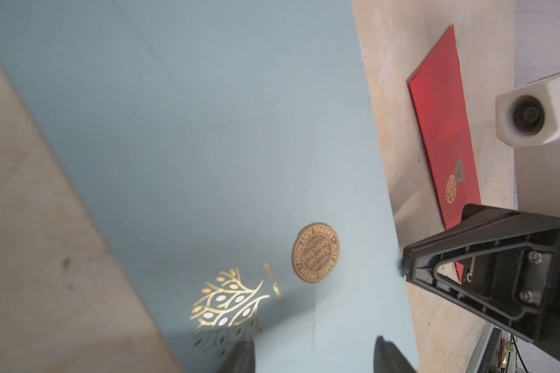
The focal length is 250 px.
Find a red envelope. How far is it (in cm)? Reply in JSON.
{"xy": [436, 83], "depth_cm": 20.1}
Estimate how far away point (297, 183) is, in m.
0.102
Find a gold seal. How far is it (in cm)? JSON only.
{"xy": [316, 250], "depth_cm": 11.2}
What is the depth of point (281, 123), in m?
0.094
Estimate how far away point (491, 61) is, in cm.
32.6
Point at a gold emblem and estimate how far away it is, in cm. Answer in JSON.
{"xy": [451, 192], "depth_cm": 24.0}
